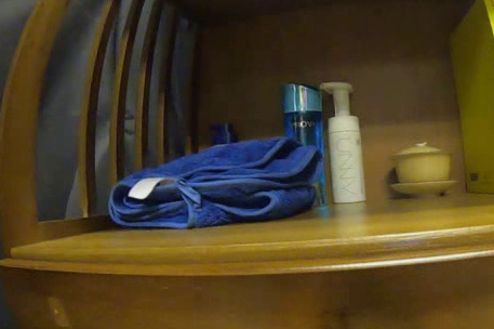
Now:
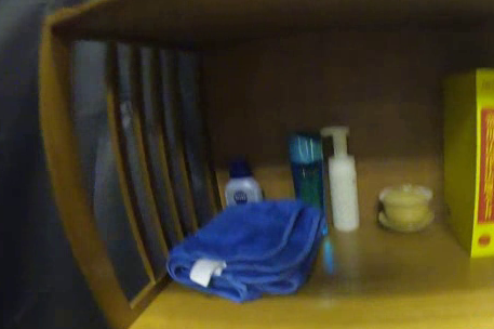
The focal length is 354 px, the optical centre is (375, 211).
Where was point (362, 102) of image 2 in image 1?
[365, 66]
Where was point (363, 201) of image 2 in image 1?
[370, 169]
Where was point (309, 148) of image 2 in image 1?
[306, 98]
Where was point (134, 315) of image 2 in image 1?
[38, 238]
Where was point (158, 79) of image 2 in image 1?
[156, 19]
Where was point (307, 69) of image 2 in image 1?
[307, 35]
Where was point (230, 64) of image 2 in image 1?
[229, 35]
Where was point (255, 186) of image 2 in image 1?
hidden
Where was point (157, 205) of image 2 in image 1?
[120, 129]
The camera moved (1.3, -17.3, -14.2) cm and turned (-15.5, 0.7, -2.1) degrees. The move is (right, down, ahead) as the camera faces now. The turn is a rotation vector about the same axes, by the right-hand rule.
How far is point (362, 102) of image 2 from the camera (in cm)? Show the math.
In image 1: (365, 66)
Lens distortion: too large to triangulate
Estimated depth ~ 54.5 cm
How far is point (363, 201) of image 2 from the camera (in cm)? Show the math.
In image 1: (370, 169)
Lens distortion: too large to triangulate
Estimated depth ~ 61.1 cm
